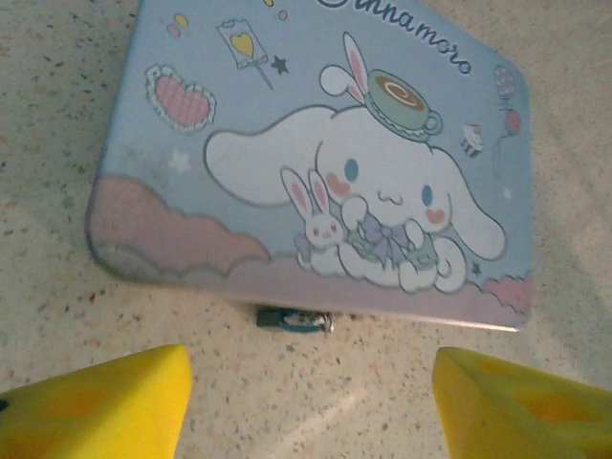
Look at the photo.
Input: Which one is more distant from the lens: the tin at pixel <316, 143> or the table at pixel <57, 316>?
Output: The table.
Input: Estimate the real-world distance between the table at pixel <57, 316> and the spot at pixel <599, 138>. Say it as you would aloud.
Output: Forty-eight centimetres.
Input: Which is closest to the camera between the spot at pixel <279, 33> and the padlock at pixel <294, 319>?
Output: The spot at pixel <279, 33>.
Input: With the spot at pixel <321, 109> as zero, what's the depth of the spot at pixel <599, 138>? Say it as you would aloud.
Output: Twenty-six centimetres.
Input: Check whether the distance from the camera to the spot at pixel <542, 77> exceeds 80 centimetres. Reply YES or NO.
Output: NO.
Input: I'd like to know the distance between the spot at pixel <514, 293> and the padlock at pixel <294, 319>. Say it as you would aloud.
Output: Nine centimetres.
